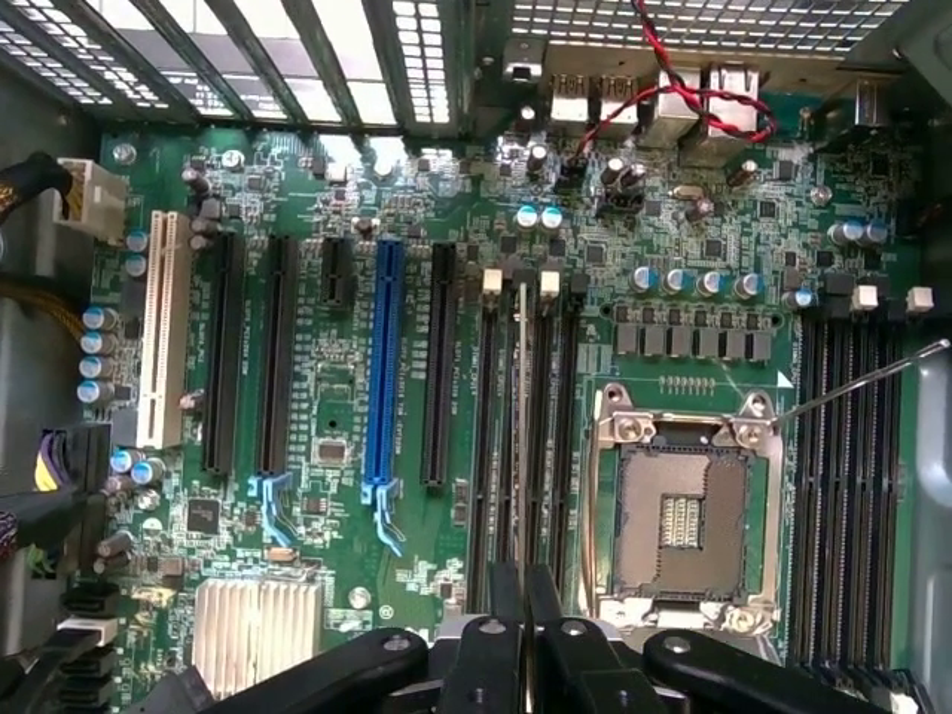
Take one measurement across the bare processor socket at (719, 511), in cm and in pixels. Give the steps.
Physical size: about 6.4 cm
Edges: (616, 505), (779, 515)
Size in pixels = sqrt((779 - 616)^2 + (515 - 505)^2) = 163 px
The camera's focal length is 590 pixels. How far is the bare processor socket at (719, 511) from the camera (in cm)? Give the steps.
Depth = focal length * physical size / size in pixels = 590 * 6.4 / 163 = 23.2 cm
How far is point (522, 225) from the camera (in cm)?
22.0
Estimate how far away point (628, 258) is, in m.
0.23
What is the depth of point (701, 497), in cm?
22.4
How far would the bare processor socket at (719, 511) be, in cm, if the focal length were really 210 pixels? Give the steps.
Depth = focal length * physical size / size in pixels = 210 * 6.4 / 163 = 8.2 cm
